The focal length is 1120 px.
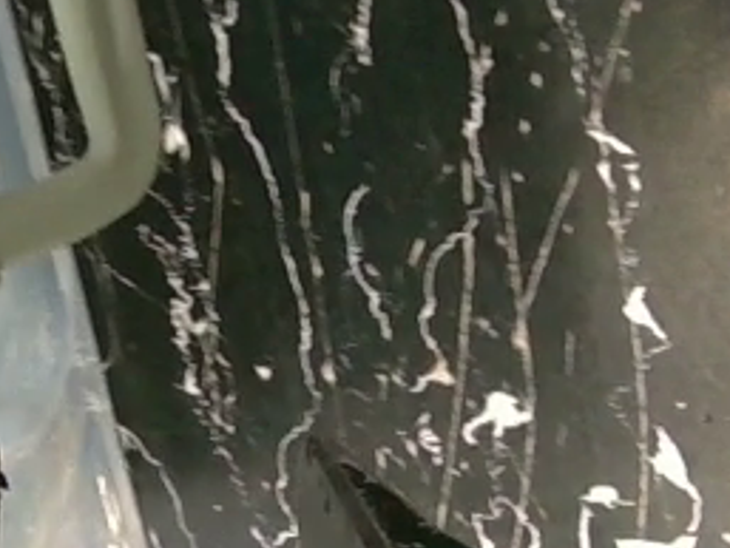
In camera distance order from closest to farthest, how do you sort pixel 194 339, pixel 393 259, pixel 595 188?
pixel 595 188
pixel 393 259
pixel 194 339

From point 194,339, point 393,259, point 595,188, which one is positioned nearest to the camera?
point 595,188

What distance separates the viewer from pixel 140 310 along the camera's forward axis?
0.363 m

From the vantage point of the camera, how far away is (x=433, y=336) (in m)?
0.283

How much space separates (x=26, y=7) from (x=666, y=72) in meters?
0.205

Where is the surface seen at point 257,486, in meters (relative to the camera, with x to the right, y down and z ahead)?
(-0.034, 0.067, 0.349)

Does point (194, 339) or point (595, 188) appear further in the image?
point (194, 339)

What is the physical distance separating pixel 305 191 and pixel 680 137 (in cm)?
10.3

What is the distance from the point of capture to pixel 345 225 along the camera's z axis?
291mm

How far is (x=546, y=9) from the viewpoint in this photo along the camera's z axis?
23.8 centimetres

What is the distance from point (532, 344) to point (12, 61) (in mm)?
194

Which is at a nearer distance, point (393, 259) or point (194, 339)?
point (393, 259)

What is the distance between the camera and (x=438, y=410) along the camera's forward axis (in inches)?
11.38

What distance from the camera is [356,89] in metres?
0.276

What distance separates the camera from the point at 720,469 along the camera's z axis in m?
0.243

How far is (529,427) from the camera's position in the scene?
27.1 centimetres

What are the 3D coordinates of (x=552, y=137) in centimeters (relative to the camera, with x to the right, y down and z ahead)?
(3.8, -2.8, 24.5)

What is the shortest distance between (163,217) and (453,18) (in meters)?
0.124

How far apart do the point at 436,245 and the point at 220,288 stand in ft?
0.276

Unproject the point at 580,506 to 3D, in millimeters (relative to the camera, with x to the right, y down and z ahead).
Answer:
(49, 54, 269)

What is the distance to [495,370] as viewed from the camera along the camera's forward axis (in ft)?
0.898

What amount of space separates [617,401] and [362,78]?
95mm
